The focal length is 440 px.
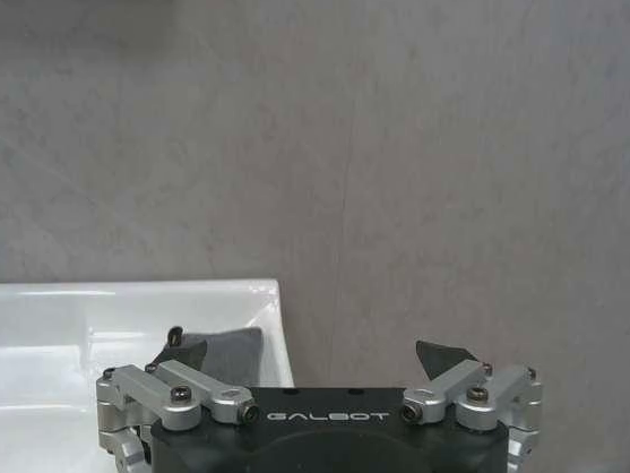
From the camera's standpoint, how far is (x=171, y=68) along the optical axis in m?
0.44

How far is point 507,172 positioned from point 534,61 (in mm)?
127

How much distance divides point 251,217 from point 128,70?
19.8cm

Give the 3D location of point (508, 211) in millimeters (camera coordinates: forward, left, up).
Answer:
(575, -246, 32)

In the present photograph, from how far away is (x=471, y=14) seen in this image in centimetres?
47.8

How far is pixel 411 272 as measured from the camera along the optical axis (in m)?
0.58

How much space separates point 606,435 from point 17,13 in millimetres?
1026

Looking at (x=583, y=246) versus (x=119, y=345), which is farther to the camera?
(x=583, y=246)

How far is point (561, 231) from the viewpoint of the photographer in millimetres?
603

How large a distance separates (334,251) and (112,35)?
332 millimetres

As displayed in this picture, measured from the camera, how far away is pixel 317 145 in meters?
0.49

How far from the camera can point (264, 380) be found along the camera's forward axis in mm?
418

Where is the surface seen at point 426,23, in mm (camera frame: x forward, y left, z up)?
(472, -117, 224)

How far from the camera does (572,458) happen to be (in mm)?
782

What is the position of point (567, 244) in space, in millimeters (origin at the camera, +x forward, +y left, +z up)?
(612, -341, -12)

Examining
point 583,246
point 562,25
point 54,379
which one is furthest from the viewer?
point 583,246

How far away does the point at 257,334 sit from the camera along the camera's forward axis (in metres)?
0.47

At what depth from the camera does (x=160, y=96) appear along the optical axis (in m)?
0.44

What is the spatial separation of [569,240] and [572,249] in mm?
17

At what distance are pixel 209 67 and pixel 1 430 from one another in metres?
0.41

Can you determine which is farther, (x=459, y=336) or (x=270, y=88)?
(x=459, y=336)

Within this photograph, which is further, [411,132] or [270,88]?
[411,132]

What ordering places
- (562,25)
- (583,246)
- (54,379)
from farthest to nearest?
(583,246) > (562,25) > (54,379)
